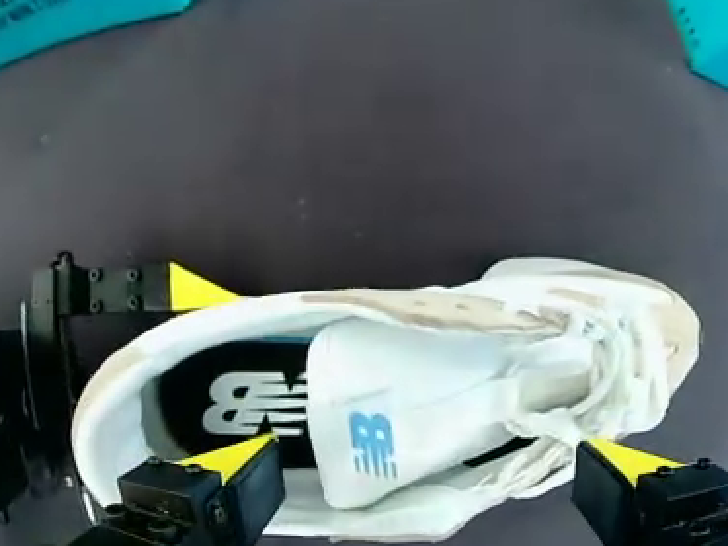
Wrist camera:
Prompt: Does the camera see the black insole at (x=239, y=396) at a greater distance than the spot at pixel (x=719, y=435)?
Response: no

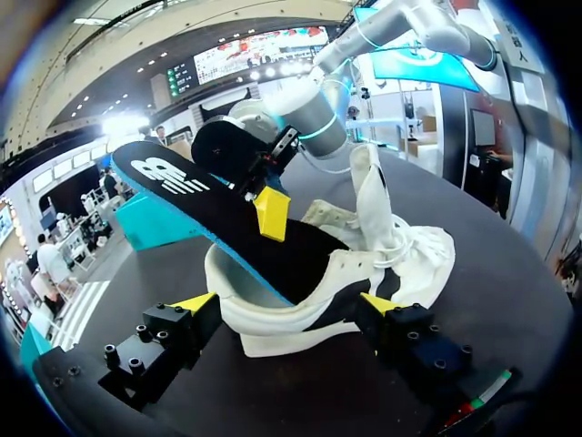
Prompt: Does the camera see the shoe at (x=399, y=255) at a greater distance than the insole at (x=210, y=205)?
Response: yes

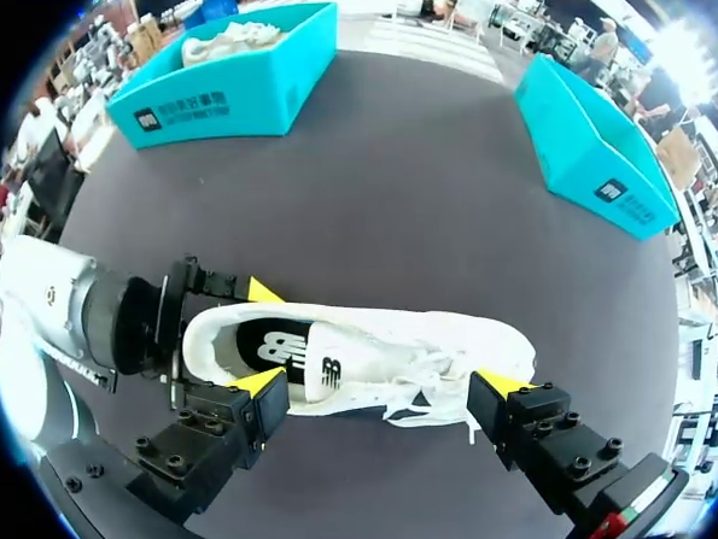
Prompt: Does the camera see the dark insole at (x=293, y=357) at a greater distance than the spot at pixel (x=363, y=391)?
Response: yes

